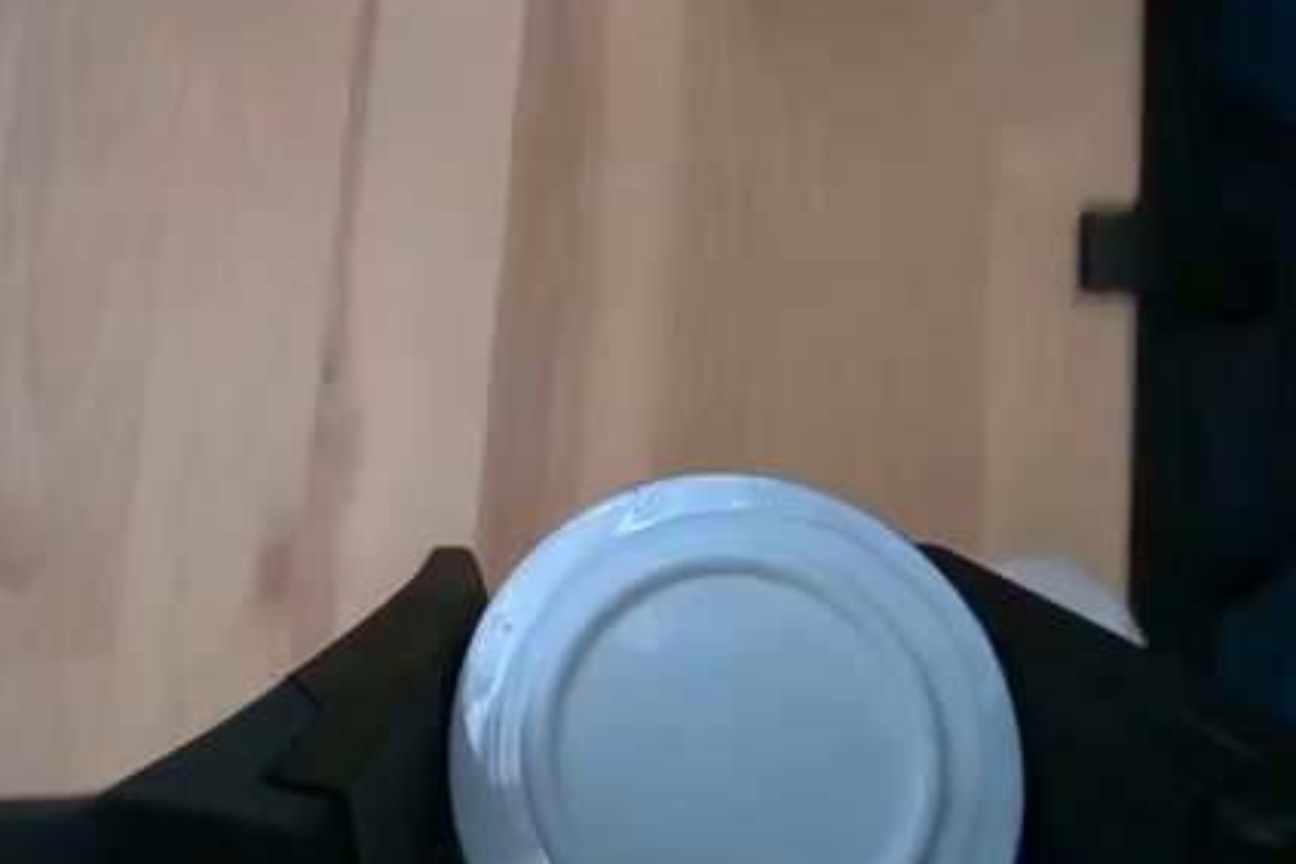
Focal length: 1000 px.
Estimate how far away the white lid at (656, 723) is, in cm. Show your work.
True size ≈ 4.4 cm
Opposite edges: (454, 723), (1012, 723)
Size in pixels = 1012 − 454 = 558 px
Depth = focal length × true size / size in pixels = 1000 × 4.4 / 558 = 7.9 cm
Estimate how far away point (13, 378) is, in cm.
26.9
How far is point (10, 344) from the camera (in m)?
0.269
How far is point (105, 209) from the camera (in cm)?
27.4
